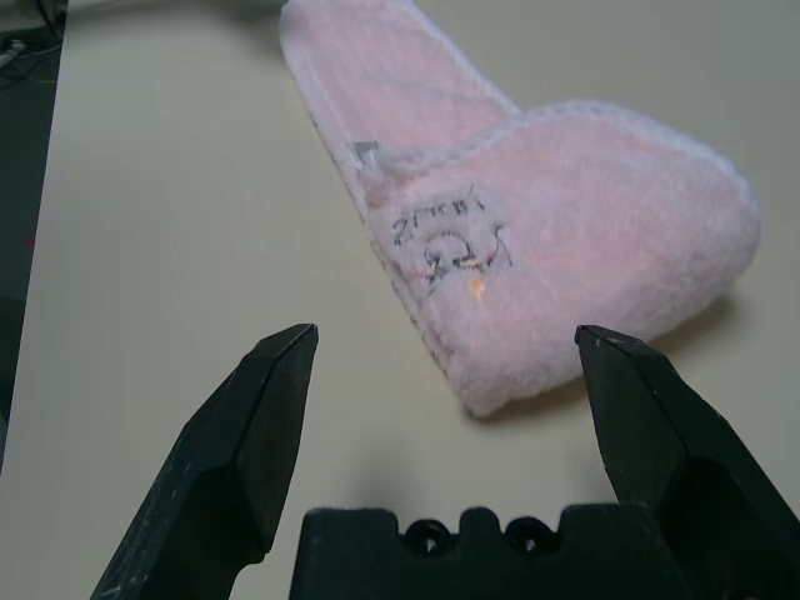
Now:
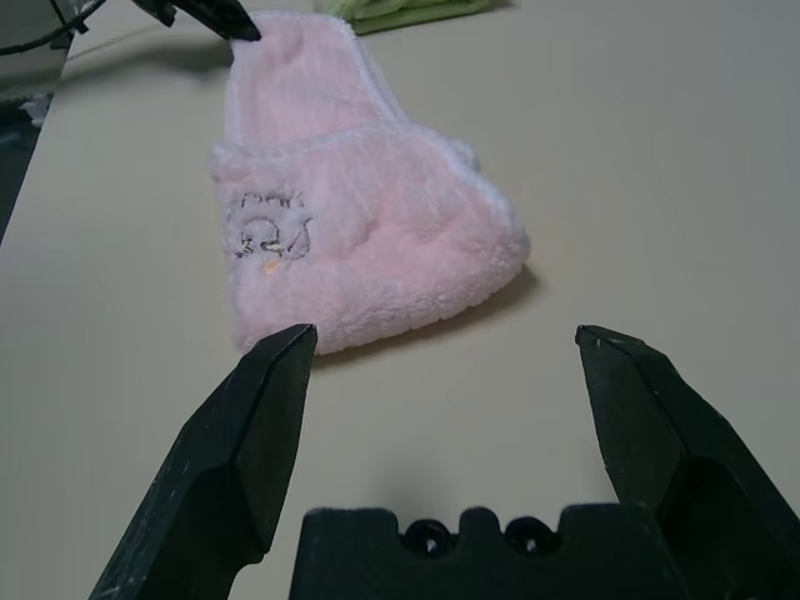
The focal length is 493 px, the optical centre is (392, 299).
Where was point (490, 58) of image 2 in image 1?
[580, 50]
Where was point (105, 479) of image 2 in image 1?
hidden
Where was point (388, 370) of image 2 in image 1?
hidden
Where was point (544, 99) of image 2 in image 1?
[651, 101]
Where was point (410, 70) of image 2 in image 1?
[501, 59]
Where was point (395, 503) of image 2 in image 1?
hidden
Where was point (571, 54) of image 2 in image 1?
[661, 51]
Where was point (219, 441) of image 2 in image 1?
on the gripper
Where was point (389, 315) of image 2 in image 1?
hidden
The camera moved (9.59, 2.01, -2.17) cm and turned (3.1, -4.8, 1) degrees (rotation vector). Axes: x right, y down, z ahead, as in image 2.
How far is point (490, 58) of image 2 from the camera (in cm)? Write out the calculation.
In image 1: (580, 50)
Lens distortion: small
With the camera's turn undone = (580, 50) rotated by (-3.1, 4.8, -1) degrees = (619, 71)
Shift in x = 619 - 490 = 129 px
Pixels from centre = 619 - 392 = 227 px
Depth = (focal length * move right - pixels from centre * move ahead) / shift = (493 * 9.59 - 227 * (-2.17)) / 129 = (4727.87 - (-492.59)) / 129 = 5220.46 / 129 = 40.5 cm
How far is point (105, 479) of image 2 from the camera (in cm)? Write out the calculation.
In image 1: hidden, so can't triangulate
Depth by eye: about 16.9 cm
